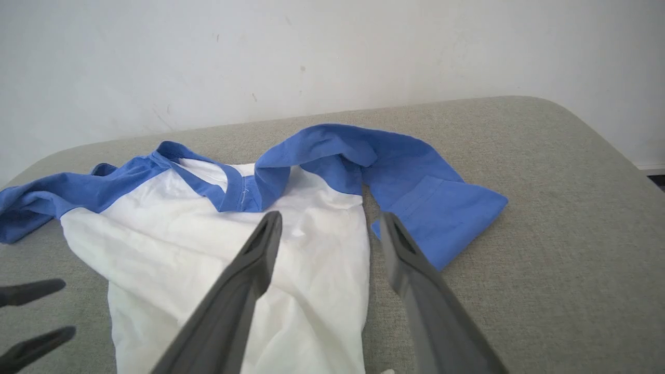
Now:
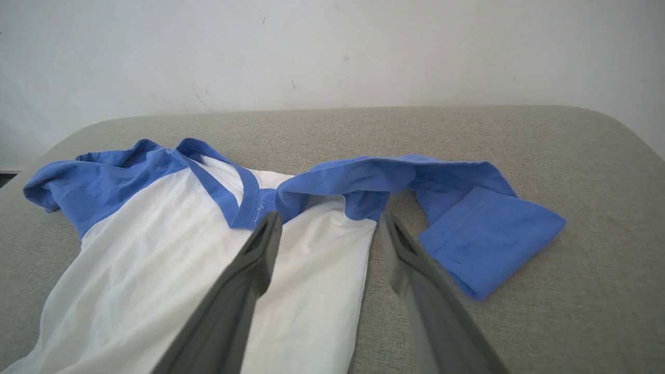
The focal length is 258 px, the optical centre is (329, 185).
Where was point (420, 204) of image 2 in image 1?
[374, 198]
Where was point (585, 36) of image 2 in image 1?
[519, 30]
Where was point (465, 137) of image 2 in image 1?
[417, 132]
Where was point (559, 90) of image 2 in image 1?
[504, 82]
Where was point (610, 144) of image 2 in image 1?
[550, 126]
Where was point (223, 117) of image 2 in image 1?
[183, 134]
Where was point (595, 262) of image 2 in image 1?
[539, 234]
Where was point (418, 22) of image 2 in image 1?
[366, 29]
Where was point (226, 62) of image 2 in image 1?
[184, 80]
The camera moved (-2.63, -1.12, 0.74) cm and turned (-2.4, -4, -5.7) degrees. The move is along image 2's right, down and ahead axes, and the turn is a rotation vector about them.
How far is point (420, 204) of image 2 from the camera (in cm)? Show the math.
In image 1: (374, 198)
Lens distortion: small
Without the rotation = (374, 198) rotated by (2.4, 4, 5.7) degrees = (392, 193)
Parallax in x = 392 − 420 = -28 px
Pixels from centre = 392 − 329 = 63 px
Depth = (focal length × move right − pixels from centre × move ahead) ÷ parallax = (258 × (-2.63) − 63 × 0.74) ÷ (-28) = (-678.54 − 46.62) ÷ (-28) = -725.16 ÷ (-28) = 25.9 cm
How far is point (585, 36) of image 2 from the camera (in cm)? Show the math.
In image 1: (519, 30)
Lens distortion: too large to triangulate
Depth by eye ≈ 38.8 cm
